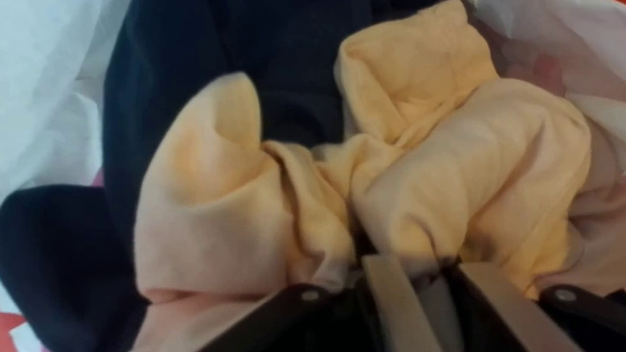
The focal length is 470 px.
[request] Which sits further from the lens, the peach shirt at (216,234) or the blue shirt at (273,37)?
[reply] the blue shirt
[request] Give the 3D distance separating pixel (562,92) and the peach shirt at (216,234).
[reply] about 0.162 m
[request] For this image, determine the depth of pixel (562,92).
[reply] about 0.202 m
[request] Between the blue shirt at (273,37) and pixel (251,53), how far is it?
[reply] about 0.010 m
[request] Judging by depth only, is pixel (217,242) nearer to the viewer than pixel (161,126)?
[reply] yep
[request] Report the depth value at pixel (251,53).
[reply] about 0.168 m
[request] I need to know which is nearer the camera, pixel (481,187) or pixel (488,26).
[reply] pixel (481,187)
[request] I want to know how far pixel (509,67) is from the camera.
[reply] about 0.216 m
